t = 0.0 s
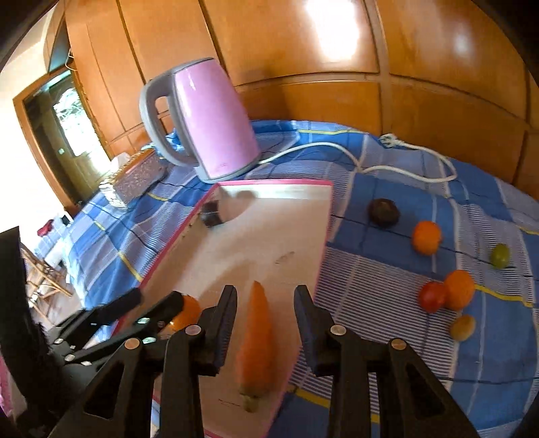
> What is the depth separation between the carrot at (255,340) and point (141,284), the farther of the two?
The distance from the camera to point (141,284) exceeds that to the carrot at (255,340) by 6.3 cm.
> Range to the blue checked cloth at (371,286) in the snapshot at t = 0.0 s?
As far as I can tell, the blue checked cloth at (371,286) in the snapshot at t = 0.0 s is 18.3 cm from the camera.
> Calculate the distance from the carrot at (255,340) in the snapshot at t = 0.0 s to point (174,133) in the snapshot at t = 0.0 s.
A string stretched from the carrot at (255,340) in the snapshot at t = 0.0 s to point (174,133) in the snapshot at t = 0.0 s would measure 75.9 cm.
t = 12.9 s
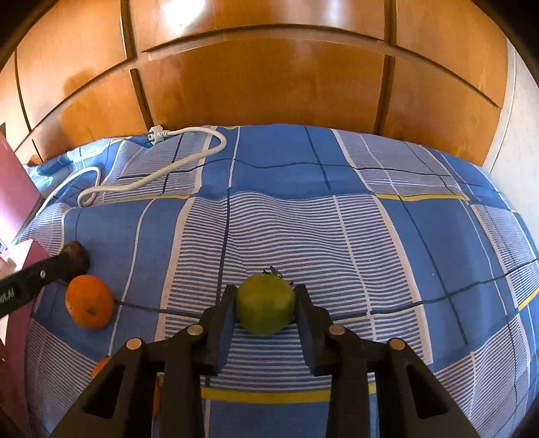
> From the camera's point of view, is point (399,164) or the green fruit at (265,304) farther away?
Of the green fruit at (265,304) and point (399,164), the one with the larger depth is point (399,164).
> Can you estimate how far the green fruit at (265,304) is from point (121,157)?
The green fruit at (265,304) lies at a distance from point (121,157) of about 30.5 cm.
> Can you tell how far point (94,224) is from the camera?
The z-distance from the camera to point (94,224) is 15.4 cm.
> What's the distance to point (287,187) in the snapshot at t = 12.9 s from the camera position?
Seen from the camera, point (287,187) in the snapshot at t = 12.9 s lies at a depth of 18.5 cm.
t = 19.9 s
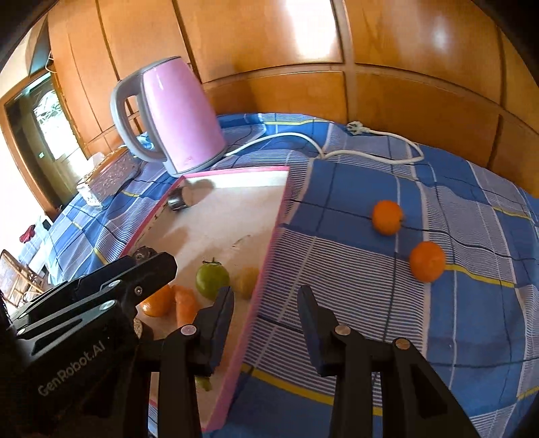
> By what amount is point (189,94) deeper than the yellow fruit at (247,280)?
From the camera, point (189,94) is more distant than the yellow fruit at (247,280) by 11.9 cm.
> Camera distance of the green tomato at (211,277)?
The green tomato at (211,277) lies at roughly 17.1 cm from the camera.
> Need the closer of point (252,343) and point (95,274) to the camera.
Checking point (252,343) against point (95,274), the one with less depth is point (95,274).
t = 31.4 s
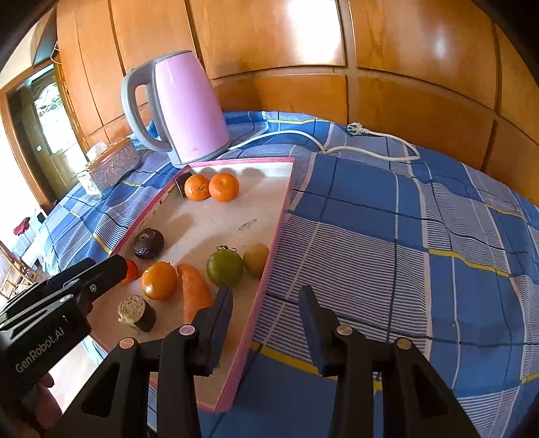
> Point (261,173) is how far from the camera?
Measured from the camera, point (261,173) is 30.3 cm away.
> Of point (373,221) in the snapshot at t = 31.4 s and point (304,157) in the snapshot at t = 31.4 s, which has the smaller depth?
Of point (304,157) in the snapshot at t = 31.4 s and point (373,221) in the snapshot at t = 31.4 s, the one nearer the lens is point (373,221) in the snapshot at t = 31.4 s.
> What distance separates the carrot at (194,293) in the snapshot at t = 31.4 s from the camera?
The estimated depth of the carrot at (194,293) in the snapshot at t = 31.4 s from the camera is 15.8 cm.
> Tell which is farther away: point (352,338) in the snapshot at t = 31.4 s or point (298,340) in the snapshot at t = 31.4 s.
Between point (352,338) in the snapshot at t = 31.4 s and point (298,340) in the snapshot at t = 31.4 s, the one lying at greater depth is point (298,340) in the snapshot at t = 31.4 s.
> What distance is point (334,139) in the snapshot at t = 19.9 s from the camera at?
From the lens, point (334,139) in the snapshot at t = 19.9 s is about 36.2 cm away.
